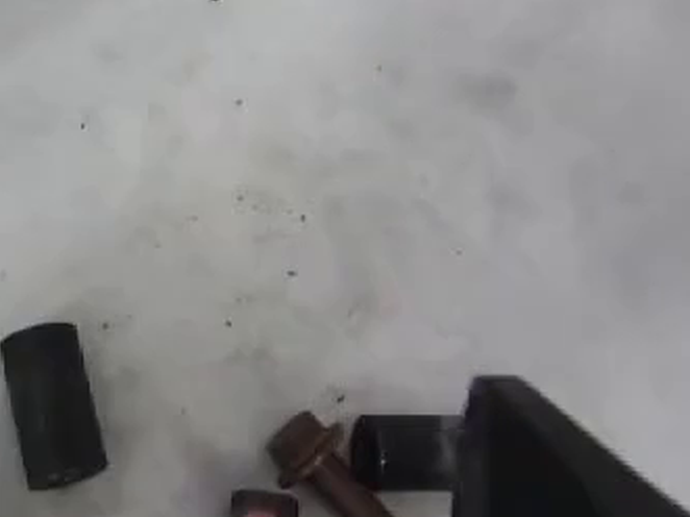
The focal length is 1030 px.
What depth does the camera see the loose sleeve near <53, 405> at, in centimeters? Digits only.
22.4
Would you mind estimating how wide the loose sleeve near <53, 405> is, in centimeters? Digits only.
1.8
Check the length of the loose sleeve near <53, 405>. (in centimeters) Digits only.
3.5
